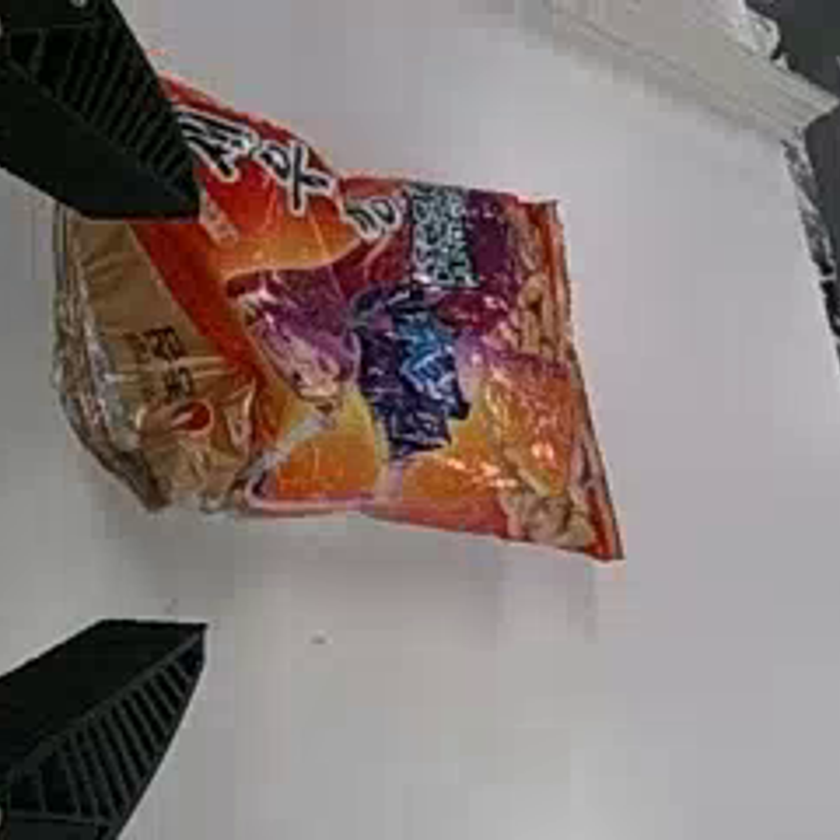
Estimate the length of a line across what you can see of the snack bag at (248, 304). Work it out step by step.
Real size ≈ 19.2 cm
Edges: (60, 282), (571, 342)
Size in pixels = √((571 - 60)² + (342 - 282)²) = 515 px
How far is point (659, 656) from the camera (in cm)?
36.0
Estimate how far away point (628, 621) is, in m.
0.356
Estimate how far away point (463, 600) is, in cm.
31.3
